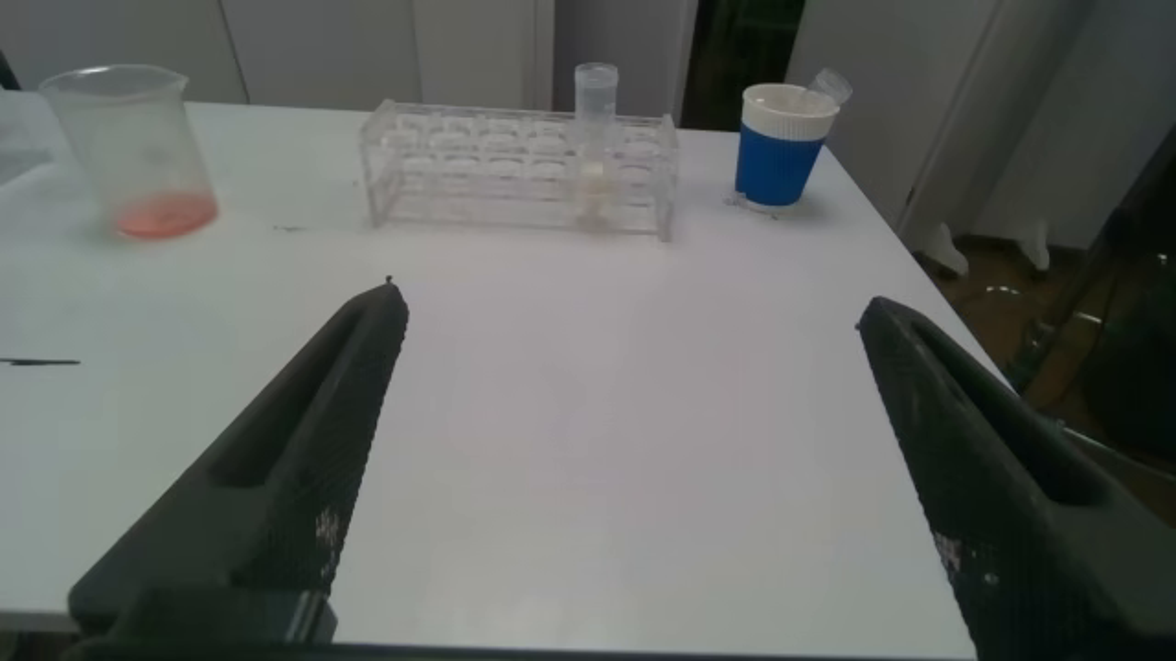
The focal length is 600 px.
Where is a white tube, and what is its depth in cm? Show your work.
Location: (594, 138)
Edges: (594, 230), (597, 63)
Size in pixels = √((597 − 594)² + (230 − 63)²) = 167 px
Actual size ≈ 12.4 cm
Depth = focal length × actual size / size in pixels = 600 × 12.4 / 167 = 44.6 cm
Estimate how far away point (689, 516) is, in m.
0.29
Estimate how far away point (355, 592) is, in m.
0.25
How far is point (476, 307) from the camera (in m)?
0.40
